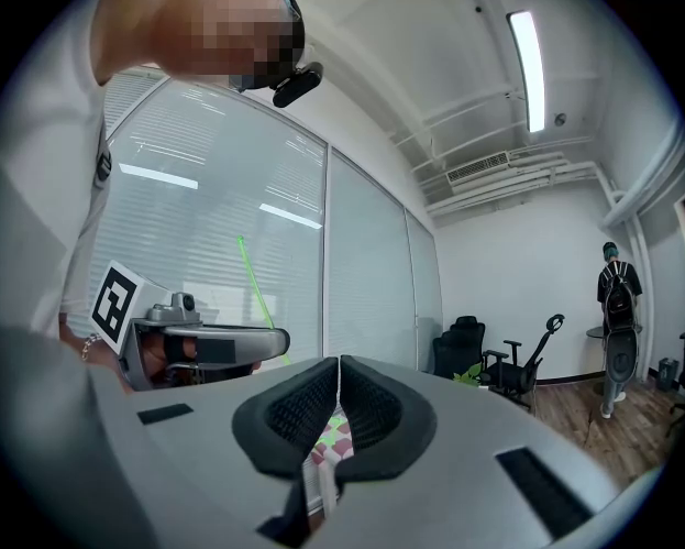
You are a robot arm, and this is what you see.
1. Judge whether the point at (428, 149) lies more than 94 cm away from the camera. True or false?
True.
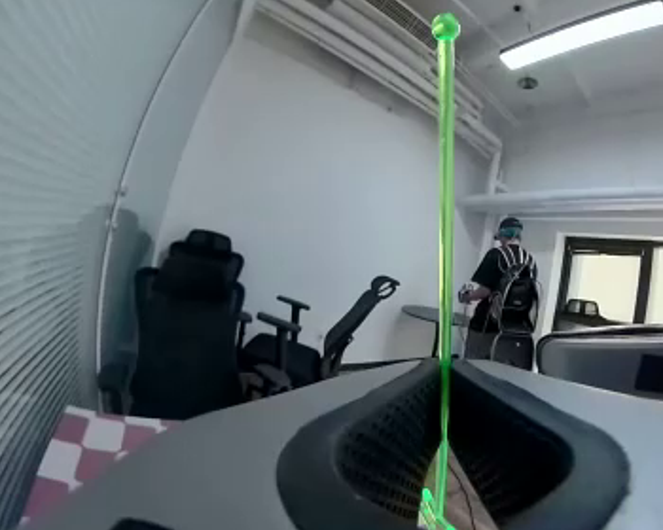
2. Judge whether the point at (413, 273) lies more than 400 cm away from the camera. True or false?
False.
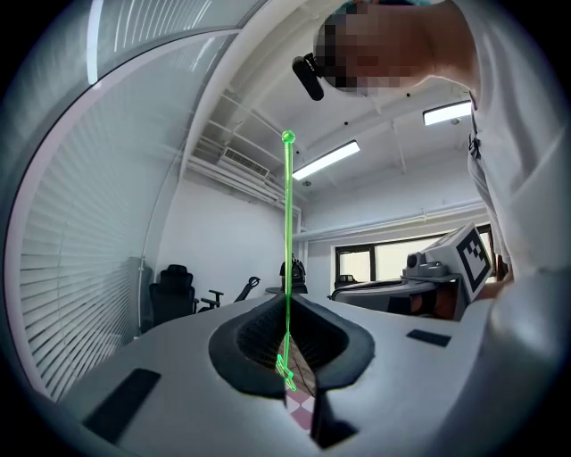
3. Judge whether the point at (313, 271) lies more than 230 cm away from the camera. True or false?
True.
